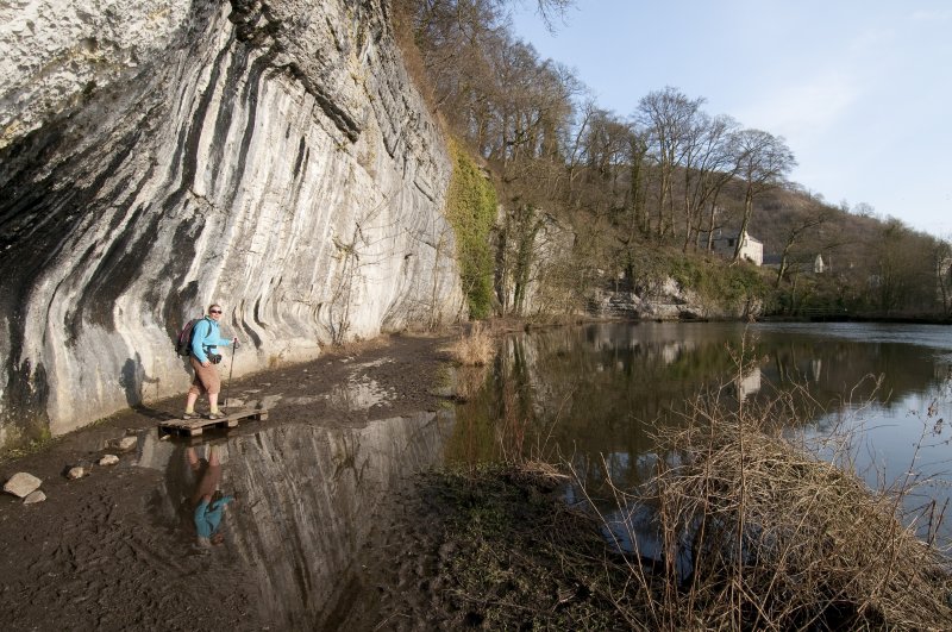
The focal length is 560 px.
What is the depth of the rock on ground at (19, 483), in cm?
449.6
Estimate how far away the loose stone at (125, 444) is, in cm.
577.0
